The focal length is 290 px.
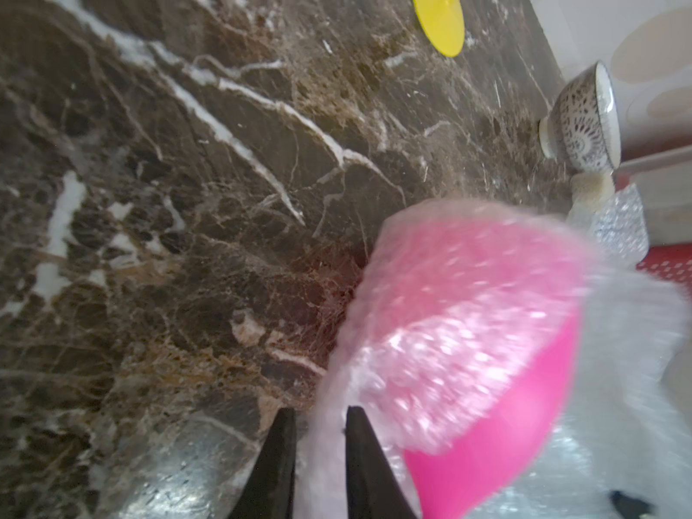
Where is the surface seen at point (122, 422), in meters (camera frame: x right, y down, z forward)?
(-0.076, 0.052, 0.092)

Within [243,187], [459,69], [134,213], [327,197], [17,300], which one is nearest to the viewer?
[17,300]

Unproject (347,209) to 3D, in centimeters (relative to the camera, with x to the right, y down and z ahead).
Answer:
(0.0, -2.7, 16.6)

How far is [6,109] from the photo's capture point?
0.256ft

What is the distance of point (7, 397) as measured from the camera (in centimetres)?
7.5

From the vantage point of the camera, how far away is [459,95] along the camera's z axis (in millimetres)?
260

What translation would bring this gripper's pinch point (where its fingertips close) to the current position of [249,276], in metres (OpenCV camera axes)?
(-0.034, -0.043, 0.030)

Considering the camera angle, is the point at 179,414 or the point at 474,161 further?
the point at 474,161

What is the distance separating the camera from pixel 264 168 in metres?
0.134

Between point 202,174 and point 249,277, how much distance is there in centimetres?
4.4

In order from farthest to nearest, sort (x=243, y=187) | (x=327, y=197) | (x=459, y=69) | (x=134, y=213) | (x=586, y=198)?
1. (x=586, y=198)
2. (x=459, y=69)
3. (x=327, y=197)
4. (x=243, y=187)
5. (x=134, y=213)

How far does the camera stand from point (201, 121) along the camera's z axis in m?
0.116

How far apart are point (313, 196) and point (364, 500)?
4.74 inches

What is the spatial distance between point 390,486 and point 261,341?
7.9 cm

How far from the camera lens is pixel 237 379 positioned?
0.391 feet

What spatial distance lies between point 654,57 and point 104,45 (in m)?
0.694

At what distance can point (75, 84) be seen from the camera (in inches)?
3.51

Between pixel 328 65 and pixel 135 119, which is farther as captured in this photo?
pixel 328 65

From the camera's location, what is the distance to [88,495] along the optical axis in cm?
8.5

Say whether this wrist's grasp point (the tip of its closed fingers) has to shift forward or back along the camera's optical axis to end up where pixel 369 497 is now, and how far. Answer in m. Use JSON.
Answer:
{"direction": "back", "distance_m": 0.031}

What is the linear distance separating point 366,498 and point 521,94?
0.420 meters

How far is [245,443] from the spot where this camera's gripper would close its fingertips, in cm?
4.8

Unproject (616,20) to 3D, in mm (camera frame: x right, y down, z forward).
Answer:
(375, -313, 444)

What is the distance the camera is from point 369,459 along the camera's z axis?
7.3 cm

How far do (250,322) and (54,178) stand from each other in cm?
8.2

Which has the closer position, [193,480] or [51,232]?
[51,232]

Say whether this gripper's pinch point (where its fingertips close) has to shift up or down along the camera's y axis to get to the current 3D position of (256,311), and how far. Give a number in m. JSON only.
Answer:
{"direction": "up", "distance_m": 0.028}
